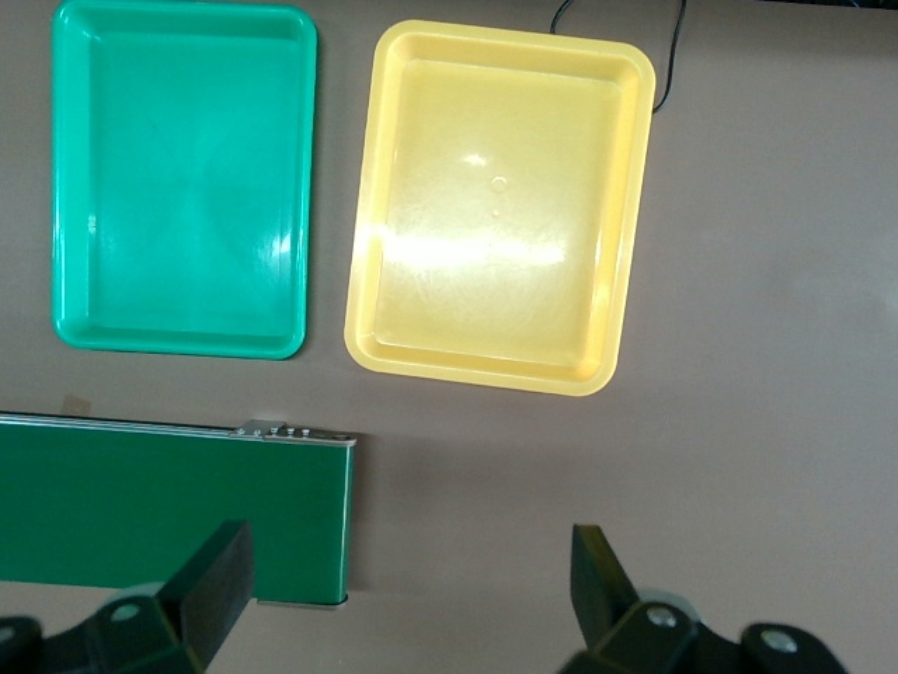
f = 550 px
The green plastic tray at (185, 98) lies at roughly 21 inches from the camera.
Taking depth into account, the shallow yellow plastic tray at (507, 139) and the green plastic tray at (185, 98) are 13 inches apart.
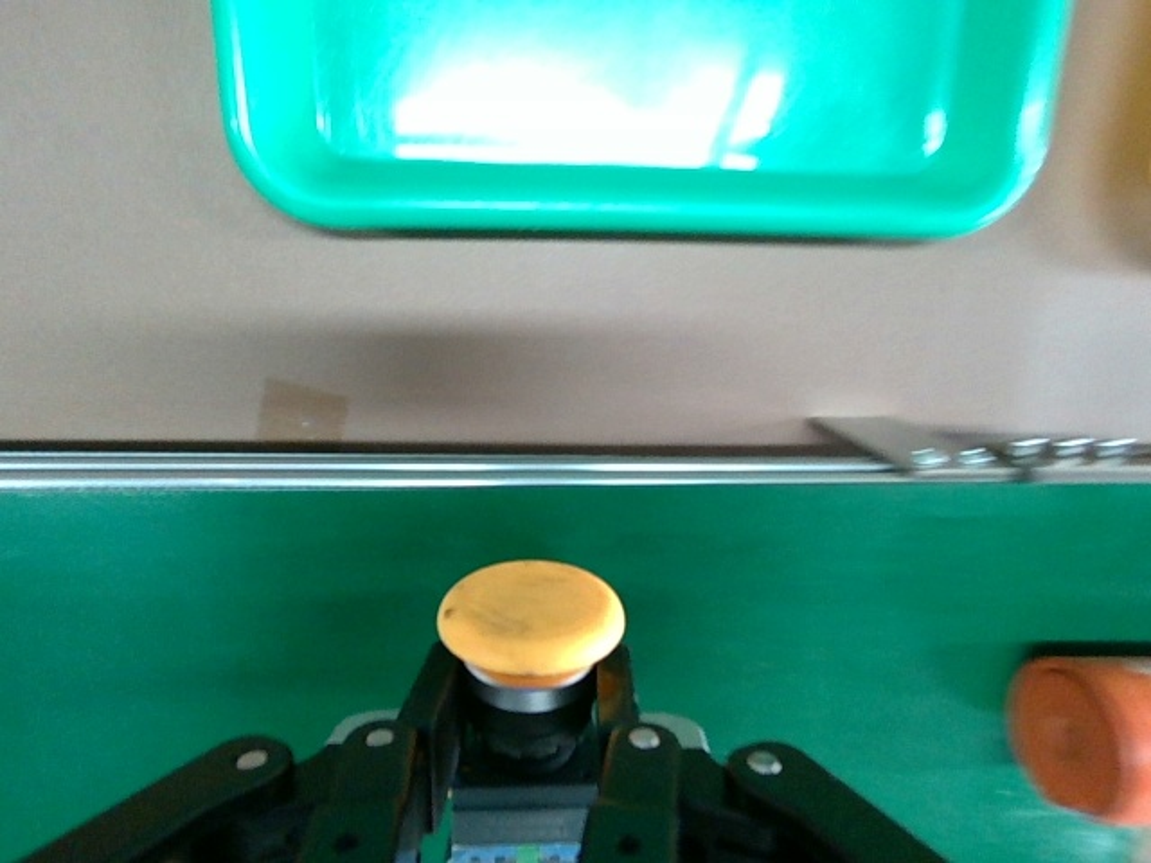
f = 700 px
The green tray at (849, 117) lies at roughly 9 inches from the camera.
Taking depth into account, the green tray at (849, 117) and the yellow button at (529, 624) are 8 inches apart.
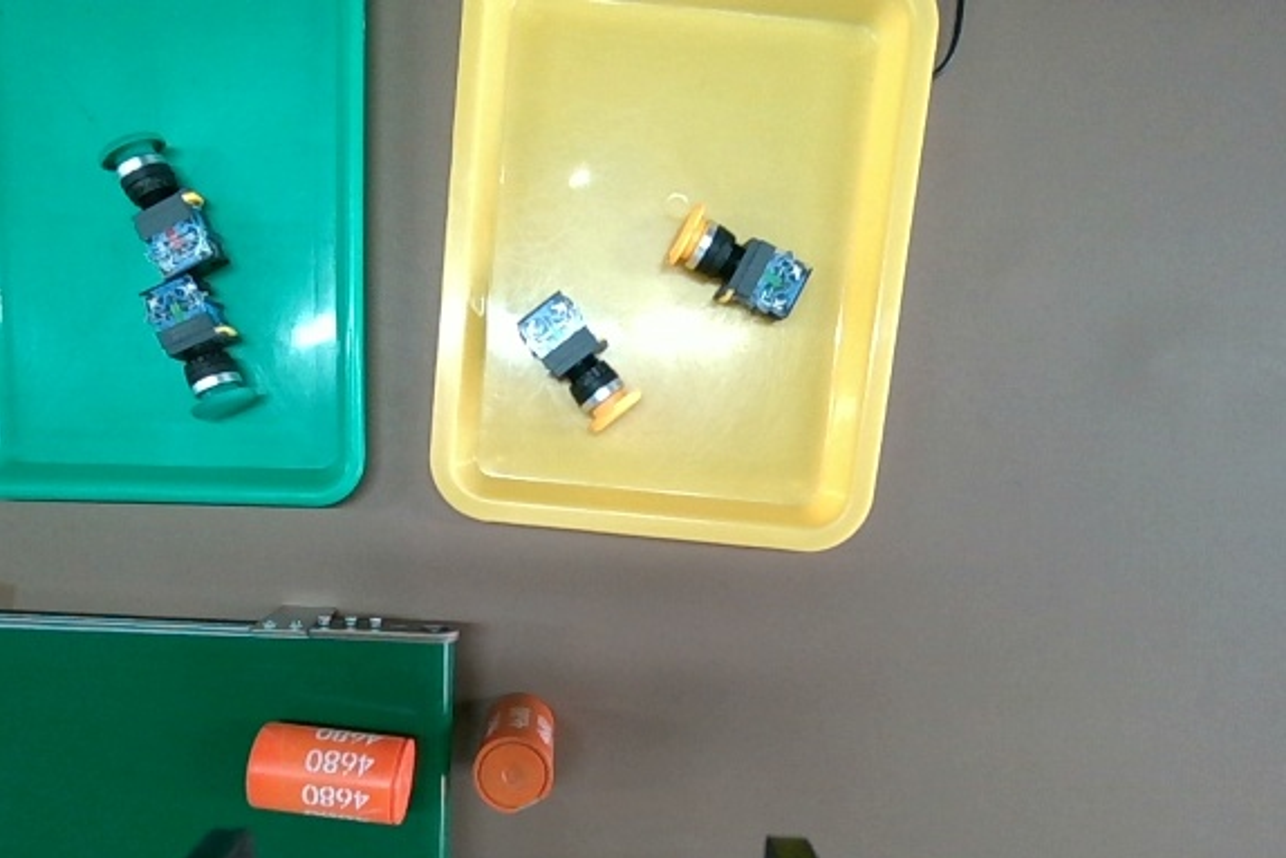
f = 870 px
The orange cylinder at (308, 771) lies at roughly 18 inches from the camera.
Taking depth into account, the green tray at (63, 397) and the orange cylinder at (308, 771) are 11 inches apart.
